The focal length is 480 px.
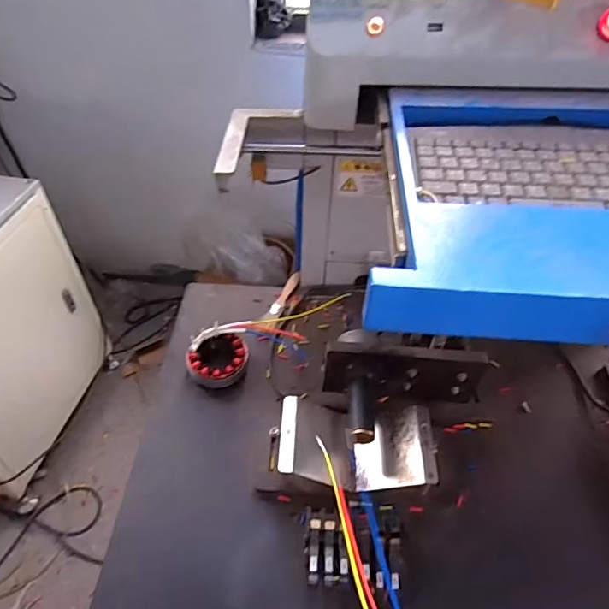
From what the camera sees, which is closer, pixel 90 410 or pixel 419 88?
pixel 419 88

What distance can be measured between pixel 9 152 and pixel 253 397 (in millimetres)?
1459

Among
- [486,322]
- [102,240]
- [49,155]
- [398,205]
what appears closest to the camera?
[486,322]

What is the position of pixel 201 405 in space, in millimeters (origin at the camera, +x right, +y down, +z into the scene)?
(-150, 146, 681)

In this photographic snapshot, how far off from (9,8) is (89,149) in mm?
485

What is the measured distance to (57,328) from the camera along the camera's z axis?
1323 millimetres

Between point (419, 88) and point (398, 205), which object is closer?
point (398, 205)

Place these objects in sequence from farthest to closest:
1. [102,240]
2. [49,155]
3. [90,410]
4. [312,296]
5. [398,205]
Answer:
[102,240], [49,155], [90,410], [312,296], [398,205]

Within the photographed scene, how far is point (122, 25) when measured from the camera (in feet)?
4.957

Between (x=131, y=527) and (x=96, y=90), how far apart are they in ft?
5.103

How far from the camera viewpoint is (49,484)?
1.371 m

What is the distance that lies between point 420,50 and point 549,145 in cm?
16.1

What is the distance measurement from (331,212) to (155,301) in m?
1.319

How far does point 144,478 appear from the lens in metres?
0.587

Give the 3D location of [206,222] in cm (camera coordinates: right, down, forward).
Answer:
(-31.3, -25.9, 150.5)

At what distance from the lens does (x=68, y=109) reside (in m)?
1.600

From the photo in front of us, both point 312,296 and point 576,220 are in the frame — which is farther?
point 312,296

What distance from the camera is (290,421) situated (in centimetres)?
59.4

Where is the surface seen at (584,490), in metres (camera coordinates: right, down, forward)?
(0.353, 0.236, 0.634)

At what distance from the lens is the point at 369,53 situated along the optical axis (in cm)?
50.5

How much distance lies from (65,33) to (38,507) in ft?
4.761

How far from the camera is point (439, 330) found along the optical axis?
0.367 metres

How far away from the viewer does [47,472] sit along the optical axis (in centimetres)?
140.4
